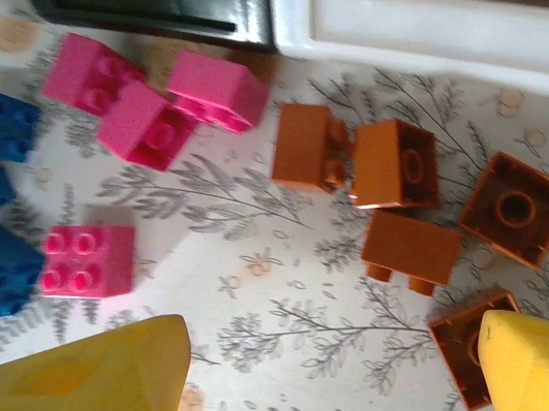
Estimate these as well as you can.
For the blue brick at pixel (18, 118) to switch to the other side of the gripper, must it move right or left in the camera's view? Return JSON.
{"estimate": "right"}
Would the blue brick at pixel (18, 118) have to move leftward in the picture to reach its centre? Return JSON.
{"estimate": "no"}
